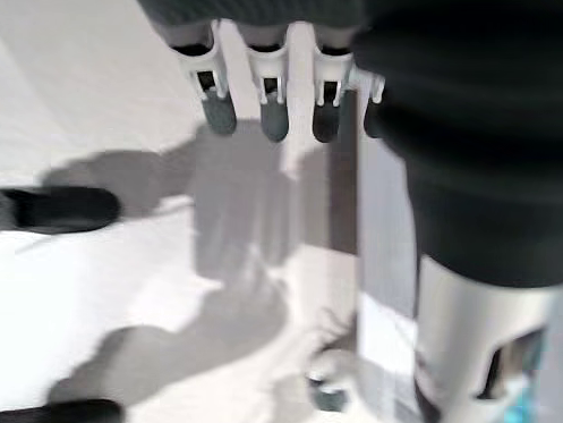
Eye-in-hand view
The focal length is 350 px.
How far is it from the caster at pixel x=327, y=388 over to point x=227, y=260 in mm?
271 mm
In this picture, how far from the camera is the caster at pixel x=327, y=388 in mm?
529 mm
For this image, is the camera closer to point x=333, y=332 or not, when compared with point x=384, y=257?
No
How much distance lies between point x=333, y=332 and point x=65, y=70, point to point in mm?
610 mm
